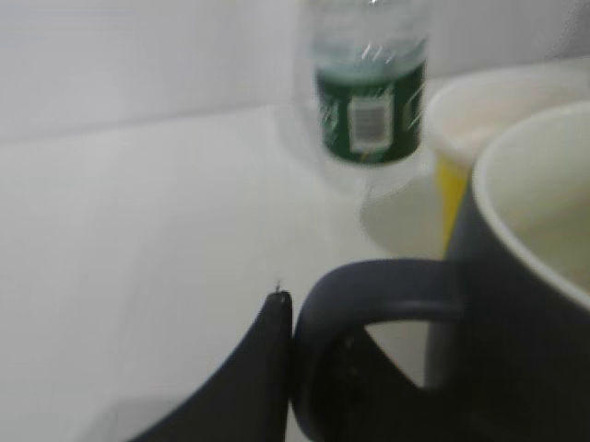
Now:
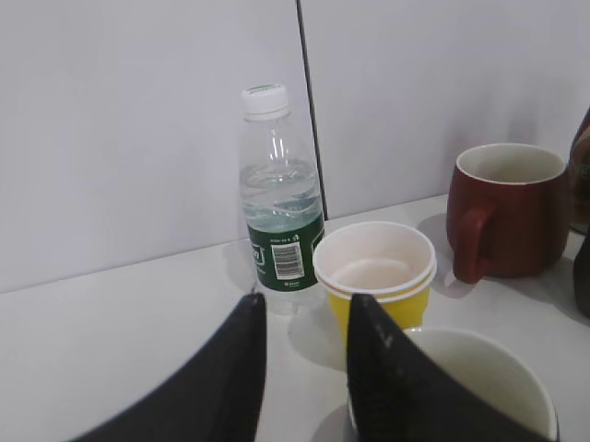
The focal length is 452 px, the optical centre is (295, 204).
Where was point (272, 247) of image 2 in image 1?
[352, 100]
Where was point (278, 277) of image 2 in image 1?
[356, 144]
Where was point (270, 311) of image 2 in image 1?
[336, 192]
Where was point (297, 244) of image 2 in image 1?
[388, 100]
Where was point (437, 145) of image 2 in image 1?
out of view
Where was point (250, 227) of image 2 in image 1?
[320, 74]
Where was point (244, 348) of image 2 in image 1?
on the gripper
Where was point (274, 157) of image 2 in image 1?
out of view
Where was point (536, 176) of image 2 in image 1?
out of view
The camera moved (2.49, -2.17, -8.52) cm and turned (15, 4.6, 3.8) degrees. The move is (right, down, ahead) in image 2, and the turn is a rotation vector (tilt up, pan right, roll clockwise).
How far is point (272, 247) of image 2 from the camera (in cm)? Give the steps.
In image 1: (352, 100)
Lens distortion: small
Corrected for the turn = (352, 100) rotated by (-15, -4.6, -3.8) degrees = (311, 218)
Shift in x = 311 - 272 = 39 px
Pixels from centre = 311 - 295 = 16 px
Depth = (focal length * move right - pixels from centre * move ahead) / shift = (452 * 2.49 - 16 * (-8.52)) / 39 = (1125.48 - (-136.32)) / 39 = 1261.8 / 39 = 32.4 cm
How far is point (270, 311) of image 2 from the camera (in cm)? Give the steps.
In image 1: (336, 192)
Lens distortion: small
Corrected for the turn = (336, 192) rotated by (-15, -4.6, -3.8) degrees = (303, 311)
Shift in x = 303 - 270 = 33 px
Pixels from centre = 303 - 295 = 8 px
Depth = (focal length * move right - pixels from centre * move ahead) / shift = (452 * 2.49 - 8 * (-8.52)) / 33 = (1125.48 - (-68.16)) / 33 = 1193.64 / 33 = 36.2 cm
